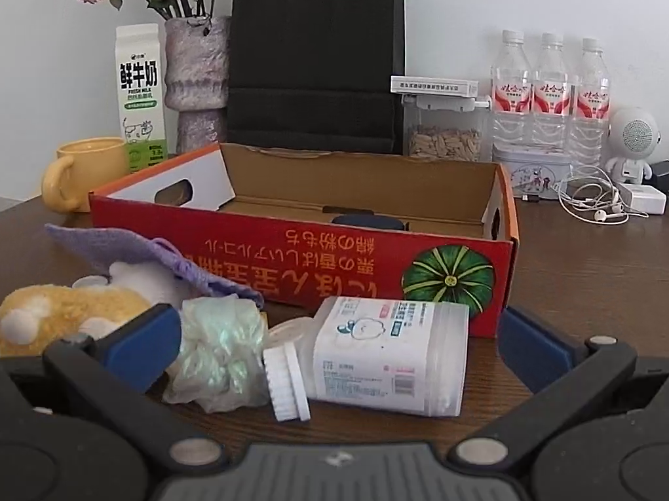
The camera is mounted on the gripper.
On screen, must the cardboard box at (451, 207) move down or up to reach the white plastic jar?
down

Destination is the cardboard box at (451, 207). Moving the white plastic jar there: closer to the camera or farther from the camera?
farther

